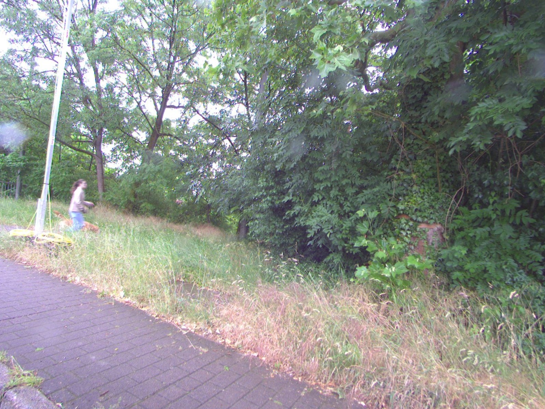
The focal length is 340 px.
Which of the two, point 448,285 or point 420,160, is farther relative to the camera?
point 420,160

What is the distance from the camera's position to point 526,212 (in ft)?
11.8

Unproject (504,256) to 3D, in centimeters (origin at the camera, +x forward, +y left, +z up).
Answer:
(373, -250, -54)

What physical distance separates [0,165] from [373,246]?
63.2 feet

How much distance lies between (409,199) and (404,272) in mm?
1152

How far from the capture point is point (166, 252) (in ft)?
21.2

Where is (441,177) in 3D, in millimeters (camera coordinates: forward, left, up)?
(4142, -2021, 306)

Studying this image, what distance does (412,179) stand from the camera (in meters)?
4.28

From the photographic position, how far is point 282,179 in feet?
19.8

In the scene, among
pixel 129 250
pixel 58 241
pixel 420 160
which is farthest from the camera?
pixel 129 250

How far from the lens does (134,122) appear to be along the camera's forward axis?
1628 cm

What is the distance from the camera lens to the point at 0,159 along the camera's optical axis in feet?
51.3

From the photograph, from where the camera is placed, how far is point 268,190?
216 inches

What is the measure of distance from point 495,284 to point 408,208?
1205 millimetres

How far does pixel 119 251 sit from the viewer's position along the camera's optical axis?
6236 mm

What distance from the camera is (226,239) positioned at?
44.8ft

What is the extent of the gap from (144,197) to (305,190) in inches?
542

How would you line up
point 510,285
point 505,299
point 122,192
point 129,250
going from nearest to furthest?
point 505,299
point 510,285
point 129,250
point 122,192

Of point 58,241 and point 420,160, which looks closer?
point 420,160

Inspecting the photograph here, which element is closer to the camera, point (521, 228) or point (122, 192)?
point (521, 228)

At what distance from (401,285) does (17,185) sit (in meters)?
21.0

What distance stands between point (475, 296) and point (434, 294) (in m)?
0.40

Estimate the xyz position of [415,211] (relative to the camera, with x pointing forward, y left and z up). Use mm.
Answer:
(4227, -1761, -82)
